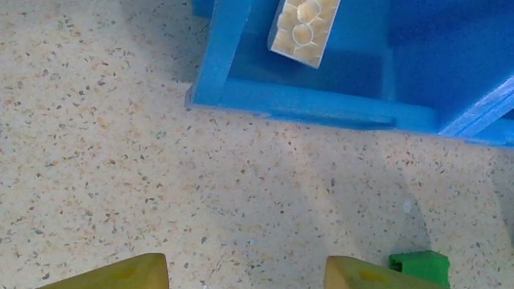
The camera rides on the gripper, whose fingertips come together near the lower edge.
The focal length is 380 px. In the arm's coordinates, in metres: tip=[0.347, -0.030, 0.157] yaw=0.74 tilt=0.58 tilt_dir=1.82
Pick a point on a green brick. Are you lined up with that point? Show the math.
Green brick: at (421, 266)
Where the gripper would land: (177, 199)
Gap right in the image ≈ 0.166 m
Gap up in the image ≈ -0.049 m
Image right, in the arm's axes = (cos(yaw), sin(yaw)) = (cos(0.74), sin(0.74)) = (0.738, 0.674)
Image up, in the arm's axes = (-sin(yaw), cos(yaw)) = (-0.674, 0.738)
Move = gap right × image right + gap up × image up = 0.166 × (0.738, 0.674) + (-0.049) × (-0.674, 0.738) = (0.156, 0.076) m
New position = tip + move = (0.347, -0.030) + (0.156, 0.076) = (0.503, 0.046) m
Length of the move = √(0.156² + 0.076²) = 0.174 m
Lined up (within 0.02 m)? 0.174 ≥ 0.02, so no
